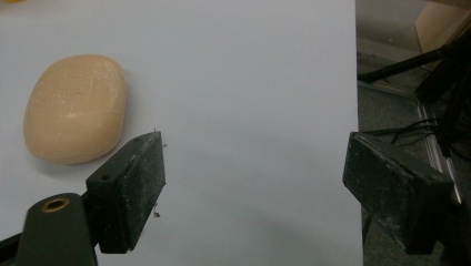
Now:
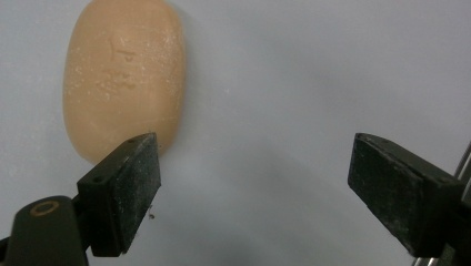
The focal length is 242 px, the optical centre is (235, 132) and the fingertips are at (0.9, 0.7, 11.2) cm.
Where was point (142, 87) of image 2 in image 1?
[91, 93]
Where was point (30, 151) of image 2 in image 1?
out of view
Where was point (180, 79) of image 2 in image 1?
[121, 90]
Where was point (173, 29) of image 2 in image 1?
[114, 65]
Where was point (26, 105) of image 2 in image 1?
out of view
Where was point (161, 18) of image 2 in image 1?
[105, 60]
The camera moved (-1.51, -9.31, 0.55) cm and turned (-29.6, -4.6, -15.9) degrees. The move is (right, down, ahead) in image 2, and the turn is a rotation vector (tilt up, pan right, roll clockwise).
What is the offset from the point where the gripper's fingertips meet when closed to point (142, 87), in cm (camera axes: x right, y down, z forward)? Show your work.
In image 1: (91, 93)
Lens distortion: small
Without the rotation = (91, 93) rotated by (29.6, 4.6, 15.9) degrees = (117, -106)
Parallax in y = -106 - 87 = -193 px
Pixels from centre = -106 - 132 = -238 px
Depth = (focal length * move down - pixels from centre * move ahead) / parallax = (242 * (-9.31) - (-238) * 0.55) / (-193) = (-2253.02 - (-130.9)) / (-193) = -2122.12 / (-193) = 11.0 cm
Right of the camera = (x - centre x) * depth / focal length = (142 - 235) * 11.0 / 242 = -4.2 cm
Down from the camera = (y - centre y) * depth / focal length = (87 - 132) * 11.0 / 242 = -2.0 cm
Offset = (right, down, depth) - fingertips = (-4.2, -2.0, 11.0) - (0.9, 0.7, 11.2) = (-5.1, -2.7, -0.2) cm
Is that point where the fingertips would close? no
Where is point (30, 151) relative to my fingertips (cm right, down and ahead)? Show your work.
In image 1: out of view, so can't triangulate
Estimated depth ≈ 12.8 cm
Right of the camera = (x - centre x) * depth / focal length = (30 - 235) * 12.8 / 242 = -10.8 cm
Down from the camera = (y - centre y) * depth / focal length = (151 - 132) * 12.8 / 242 = 1.0 cm
Offset = (right, down, depth) - fingertips = (-10.8, 1.0, 12.8) - (0.9, 0.7, 11.2) = (-11.7, 0.3, 1.6) cm
Is that point where the fingertips would close? no
